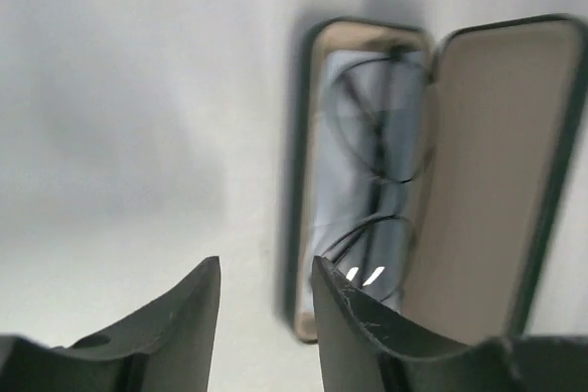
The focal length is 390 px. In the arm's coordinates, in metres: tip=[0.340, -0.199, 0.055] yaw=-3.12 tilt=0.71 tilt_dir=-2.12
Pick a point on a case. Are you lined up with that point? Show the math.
Case: at (503, 94)
Where the gripper would land if it went straight down: (227, 224)
Gap right in the image ≈ 0.104 m
Gap up in the image ≈ 0.059 m
Image right, in the arm's axes = (cos(yaw), sin(yaw)) = (cos(-3.12), sin(-3.12)) = (-1.000, -0.022)
Image up, in the arm's axes = (-sin(yaw), cos(yaw)) = (0.022, -1.000)
Move = gap right × image right + gap up × image up = 0.104 × (-1.000, -0.022) + 0.059 × (0.022, -1.000) = (-0.103, -0.061) m
New position = tip + move = (0.340, -0.199) + (-0.103, -0.061) = (0.237, -0.260) m
Length of the move = √((-0.103)² + (-0.061)²) = 0.120 m
Lined up (within 0.02 m)? 0.120 ≥ 0.02, so no
